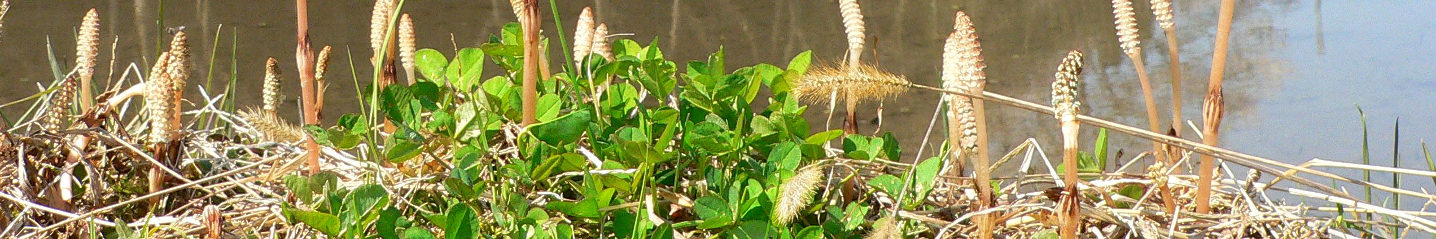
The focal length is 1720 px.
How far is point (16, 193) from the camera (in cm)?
75.1
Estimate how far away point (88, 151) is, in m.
0.779
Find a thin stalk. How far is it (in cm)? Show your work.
Pixel: (1175, 83)
Edge pixels: (1172, 29), (1179, 169)
Apparent span = sqrt((1179 - 1172)^2 + (169 - 29)^2) = 140 px
True span: about 6.0 cm
Depth = focal length * true span / apparent span = 1720 * 6.0 / 140 = 73.7 cm
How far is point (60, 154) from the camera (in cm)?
77.5
